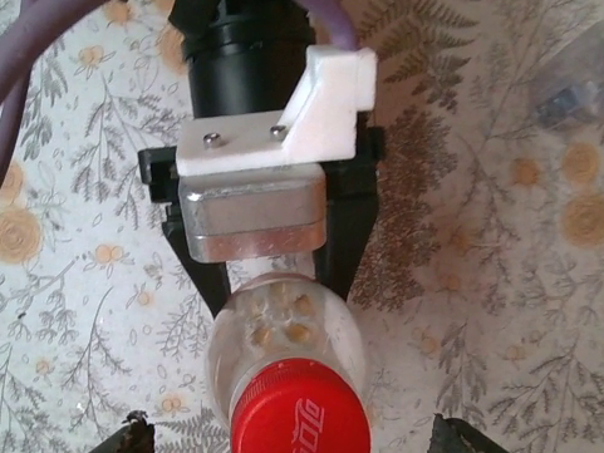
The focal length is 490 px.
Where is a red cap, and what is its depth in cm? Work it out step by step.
Location: (299, 426)
Edge pixels: (231, 436), (369, 436)
Size in pixels = 369 − 231 = 138 px
Actual size ≈ 3.0 cm
Distance from the camera = focal length × actual size ÷ size in pixels = 490 × 3.0 ÷ 138 = 10.7 cm
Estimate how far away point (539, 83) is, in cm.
32.7
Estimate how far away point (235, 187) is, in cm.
13.4
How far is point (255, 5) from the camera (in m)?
0.187
